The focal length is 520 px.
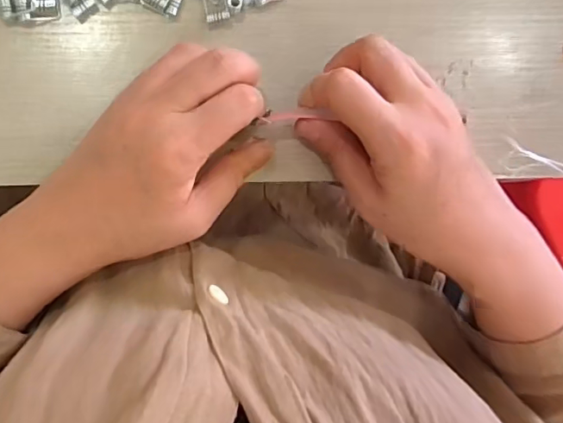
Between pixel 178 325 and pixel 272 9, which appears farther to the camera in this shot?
pixel 272 9

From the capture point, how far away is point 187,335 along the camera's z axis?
0.221 metres

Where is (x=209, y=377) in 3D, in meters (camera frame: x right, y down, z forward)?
(-0.029, 0.063, 0.208)

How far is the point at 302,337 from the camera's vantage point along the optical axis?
0.791ft

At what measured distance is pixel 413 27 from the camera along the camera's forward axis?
0.308 metres

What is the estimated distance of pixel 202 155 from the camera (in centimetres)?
23.3

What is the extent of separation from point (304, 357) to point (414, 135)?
0.110 metres

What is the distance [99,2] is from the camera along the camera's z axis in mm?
273

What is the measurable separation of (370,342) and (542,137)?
6.51 inches

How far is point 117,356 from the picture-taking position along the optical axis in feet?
0.709

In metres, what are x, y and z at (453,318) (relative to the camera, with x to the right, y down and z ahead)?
(0.109, 0.068, 0.365)

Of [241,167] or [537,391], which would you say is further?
[537,391]

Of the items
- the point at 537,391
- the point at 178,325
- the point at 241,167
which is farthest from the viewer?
the point at 537,391

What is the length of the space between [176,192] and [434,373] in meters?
0.145

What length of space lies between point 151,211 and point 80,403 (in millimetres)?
85

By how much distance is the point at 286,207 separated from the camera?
1.338ft

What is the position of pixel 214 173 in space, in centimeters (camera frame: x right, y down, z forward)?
(-3.5, -2.0, 25.9)

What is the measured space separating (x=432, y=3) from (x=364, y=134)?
119mm

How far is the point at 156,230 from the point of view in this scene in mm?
248

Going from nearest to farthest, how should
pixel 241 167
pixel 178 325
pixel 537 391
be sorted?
pixel 178 325
pixel 241 167
pixel 537 391

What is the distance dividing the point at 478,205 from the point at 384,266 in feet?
0.512

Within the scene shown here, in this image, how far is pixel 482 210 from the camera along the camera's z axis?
0.878 ft
